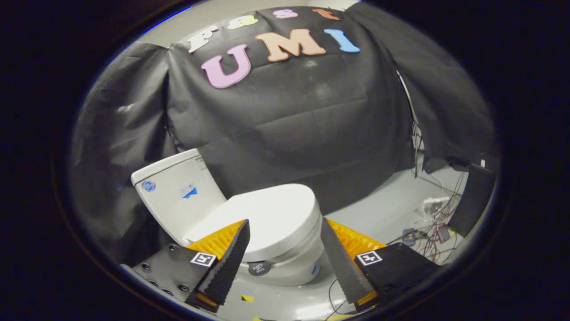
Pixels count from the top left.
distance from camera to the spot at (346, 156)?
1: 44.7 in
2: 21.4 in
3: 31.0 in
=> 3: 31.0 in
How do the spot at (275, 251) and the spot at (410, 163) compare, which is closer to the camera?
1: the spot at (410, 163)
2: the spot at (275, 251)
=> 2: the spot at (275, 251)
Of the spot at (180, 232) and the spot at (298, 148), which lies nearer to the camera?
1: the spot at (180, 232)
2: the spot at (298, 148)
=> 1: the spot at (180, 232)
How far is the spot at (219, 201) from me, looking through this camera?
1: 5.6 in
2: 11.4 in
3: 23.2 in
=> 3: 23.2 in
In this picture, how far from the camera is the spot at (265, 254)?
1: 3.9 in
2: 18.3 in
3: 39.9 in
4: 8.4 in
=> 4: 8.4 in
